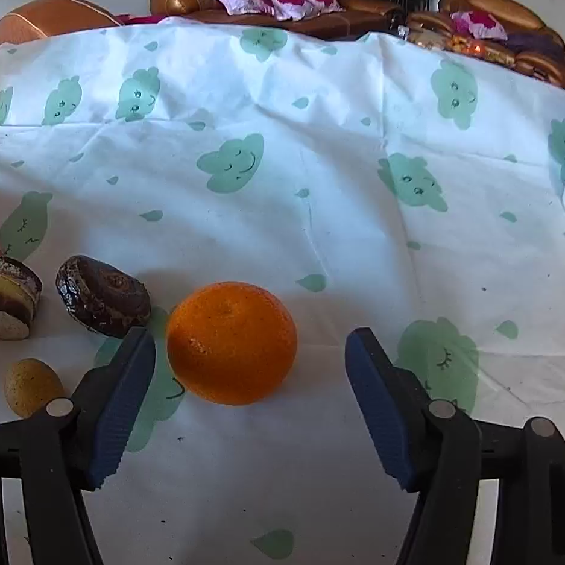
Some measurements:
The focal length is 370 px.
From the camera, how far is the cut stub at column 7, row 292 in m? Digits only.
0.139
What does the orange at column 231, row 335 measure across in m? Digits only.
0.044
depth from camera for the orange at column 231, row 335
Give it in m. Digits only.
0.115
